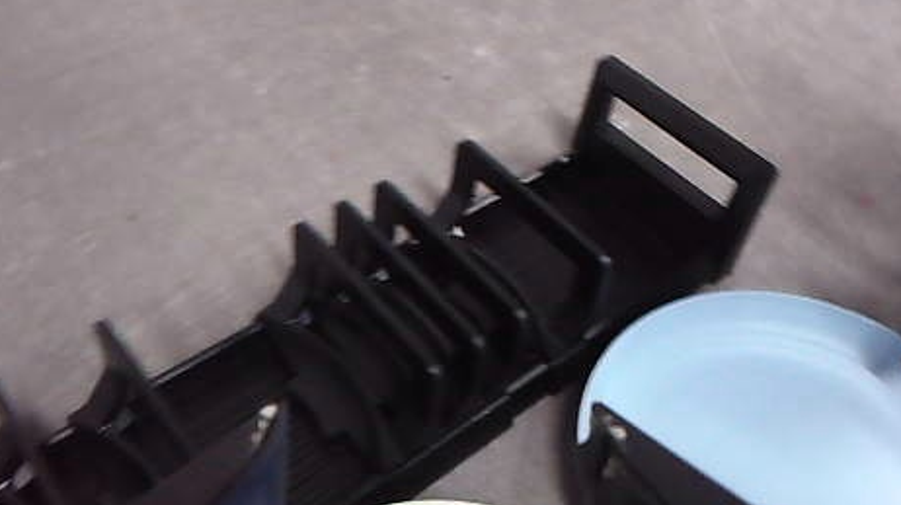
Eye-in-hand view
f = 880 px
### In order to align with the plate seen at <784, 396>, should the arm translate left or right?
right

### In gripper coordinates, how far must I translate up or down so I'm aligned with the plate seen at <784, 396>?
147 millimetres down

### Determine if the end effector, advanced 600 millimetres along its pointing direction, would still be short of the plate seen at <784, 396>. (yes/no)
no

